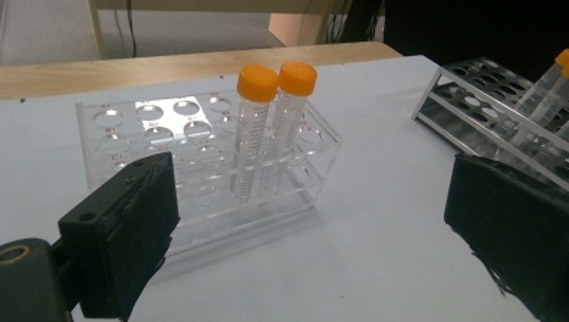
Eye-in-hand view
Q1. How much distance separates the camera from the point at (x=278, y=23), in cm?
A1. About 222.3 cm.

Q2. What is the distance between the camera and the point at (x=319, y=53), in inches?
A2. About 21.2 in.

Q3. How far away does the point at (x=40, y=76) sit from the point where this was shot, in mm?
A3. About 342 mm.

